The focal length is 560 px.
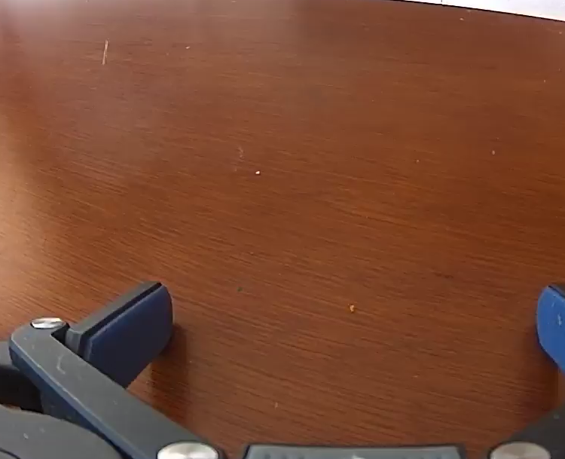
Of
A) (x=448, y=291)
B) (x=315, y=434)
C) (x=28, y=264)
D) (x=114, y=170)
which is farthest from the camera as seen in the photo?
(x=114, y=170)

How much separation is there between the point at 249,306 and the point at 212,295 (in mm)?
13

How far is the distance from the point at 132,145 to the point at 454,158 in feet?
0.427

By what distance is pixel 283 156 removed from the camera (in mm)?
216

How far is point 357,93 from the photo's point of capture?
242mm

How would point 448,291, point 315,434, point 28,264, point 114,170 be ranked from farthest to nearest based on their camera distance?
1. point 114,170
2. point 28,264
3. point 448,291
4. point 315,434

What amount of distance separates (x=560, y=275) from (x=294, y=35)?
190 mm

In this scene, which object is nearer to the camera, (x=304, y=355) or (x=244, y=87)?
(x=304, y=355)

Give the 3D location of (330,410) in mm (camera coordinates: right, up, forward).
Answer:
(11, -48, 143)

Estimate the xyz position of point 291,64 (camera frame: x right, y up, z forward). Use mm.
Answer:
(4, 79, 265)

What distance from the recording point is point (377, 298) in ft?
0.546

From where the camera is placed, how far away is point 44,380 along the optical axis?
3.30 inches

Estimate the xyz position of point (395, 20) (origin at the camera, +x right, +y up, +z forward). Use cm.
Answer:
(6.1, 11.4, 29.1)

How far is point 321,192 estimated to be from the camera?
0.200 m

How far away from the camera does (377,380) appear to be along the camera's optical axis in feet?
0.484

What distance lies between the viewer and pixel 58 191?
0.212 meters

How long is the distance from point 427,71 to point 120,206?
15.2cm

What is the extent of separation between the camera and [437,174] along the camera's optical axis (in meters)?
0.202

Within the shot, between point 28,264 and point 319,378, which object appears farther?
point 28,264

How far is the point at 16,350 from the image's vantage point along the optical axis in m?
0.091

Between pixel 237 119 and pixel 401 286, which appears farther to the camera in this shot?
pixel 237 119

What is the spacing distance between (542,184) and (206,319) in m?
0.128

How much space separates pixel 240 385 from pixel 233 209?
0.227 ft
